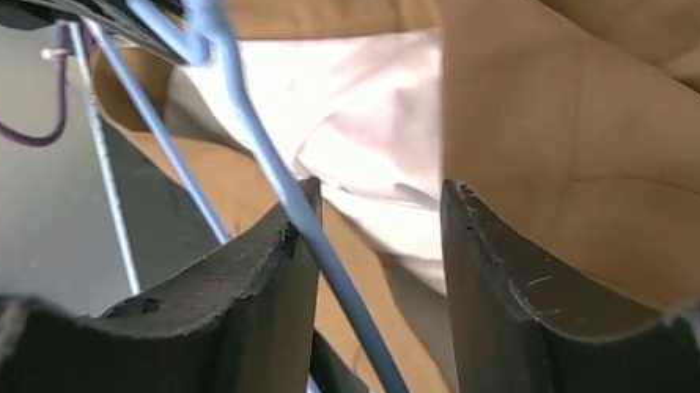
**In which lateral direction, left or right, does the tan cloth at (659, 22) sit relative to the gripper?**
right

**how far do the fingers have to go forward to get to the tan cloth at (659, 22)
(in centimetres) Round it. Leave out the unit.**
8

